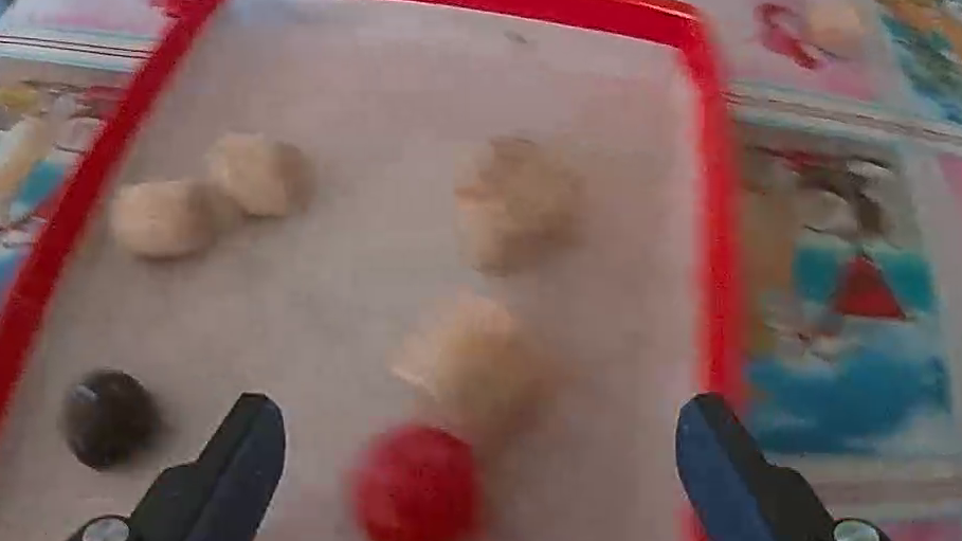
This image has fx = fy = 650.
Which side of the red-rimmed tray seen at [666, 24] do I nudge, right or left, so it ends up closer to the middle of the image? -> Right.
If I push the red-rimmed tray seen at [666, 24] from its left side, will it move toward the centre or away from the centre of the photo? -> Away from the centre.
